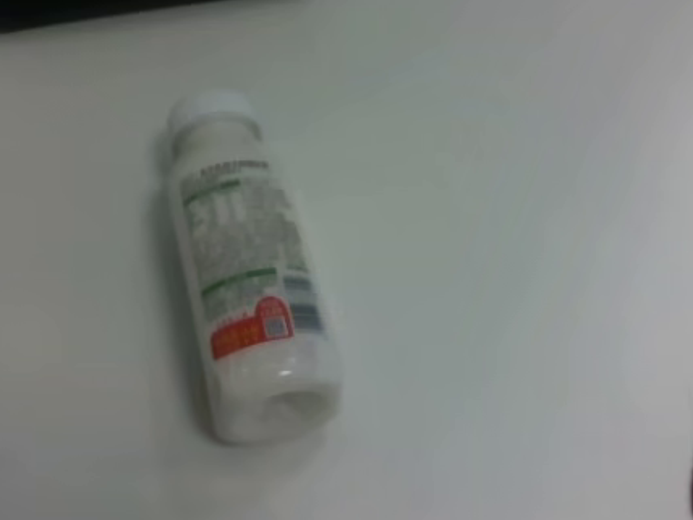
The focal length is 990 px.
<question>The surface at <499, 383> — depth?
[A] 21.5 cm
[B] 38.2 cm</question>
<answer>[B] 38.2 cm</answer>
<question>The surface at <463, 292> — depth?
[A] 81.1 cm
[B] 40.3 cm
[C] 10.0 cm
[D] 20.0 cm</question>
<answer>[B] 40.3 cm</answer>
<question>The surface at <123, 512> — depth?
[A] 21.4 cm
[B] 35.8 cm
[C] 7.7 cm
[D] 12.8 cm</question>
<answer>[B] 35.8 cm</answer>
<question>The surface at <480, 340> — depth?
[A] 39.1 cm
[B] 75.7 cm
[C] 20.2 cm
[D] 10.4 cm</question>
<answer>[A] 39.1 cm</answer>
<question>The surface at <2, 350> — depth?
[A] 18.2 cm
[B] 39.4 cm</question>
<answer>[B] 39.4 cm</answer>
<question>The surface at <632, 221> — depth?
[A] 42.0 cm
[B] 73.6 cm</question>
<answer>[A] 42.0 cm</answer>
